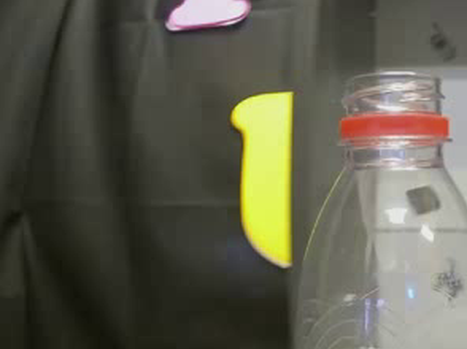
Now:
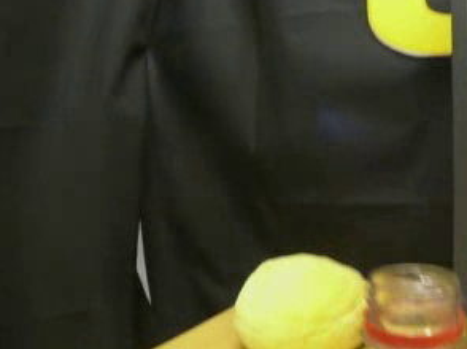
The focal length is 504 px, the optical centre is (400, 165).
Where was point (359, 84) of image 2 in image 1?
[232, 300]
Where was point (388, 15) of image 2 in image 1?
[262, 219]
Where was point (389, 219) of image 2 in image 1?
out of view
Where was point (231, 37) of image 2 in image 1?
[102, 218]
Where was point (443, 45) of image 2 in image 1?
hidden
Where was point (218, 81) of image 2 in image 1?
[91, 269]
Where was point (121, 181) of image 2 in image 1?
out of view
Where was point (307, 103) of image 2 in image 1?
[185, 308]
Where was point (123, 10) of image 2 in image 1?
out of view
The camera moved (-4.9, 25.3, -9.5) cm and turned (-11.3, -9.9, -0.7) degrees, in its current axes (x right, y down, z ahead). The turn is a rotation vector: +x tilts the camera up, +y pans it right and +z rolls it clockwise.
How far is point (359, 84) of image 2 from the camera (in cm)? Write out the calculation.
Match in image 1: (232, 300)
Lens distortion: too large to triangulate
Depth by eye ≈ 95.1 cm
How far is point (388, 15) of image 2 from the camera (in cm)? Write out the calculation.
Match in image 1: (262, 219)
Lens distortion: too large to triangulate
Depth by eye ≈ 92.7 cm
